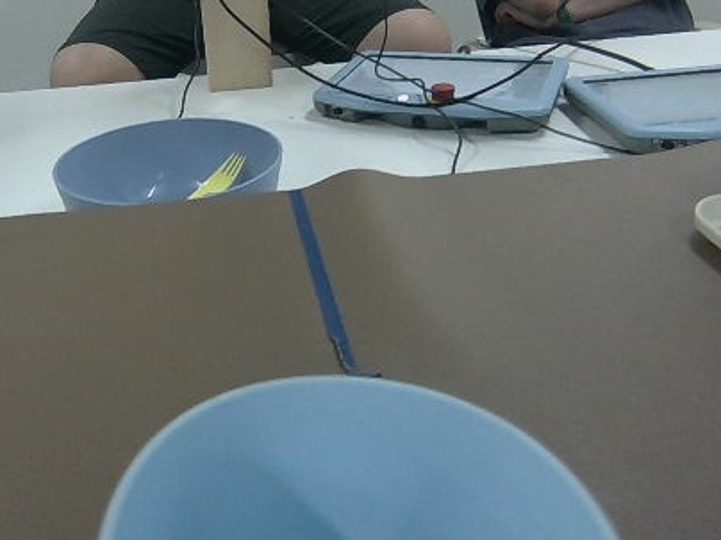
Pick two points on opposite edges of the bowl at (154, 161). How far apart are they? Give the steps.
Real size ≈ 19.6 cm
Edge pixels: (54, 171), (281, 149)
Apparent size = √((281 − 54)² + (171 − 149)²) = 228 px
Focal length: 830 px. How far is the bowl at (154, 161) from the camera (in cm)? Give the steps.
Distance from the camera = focal length × real size / apparent size = 830 × 19.6 / 228 = 71.4 cm
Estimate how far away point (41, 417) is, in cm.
40.3
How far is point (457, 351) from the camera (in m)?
0.43
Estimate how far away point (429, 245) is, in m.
0.53
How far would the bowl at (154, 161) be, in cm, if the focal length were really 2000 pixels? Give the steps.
Distance from the camera = focal length × real size / apparent size = 2000 × 19.6 / 228 = 171.9 cm
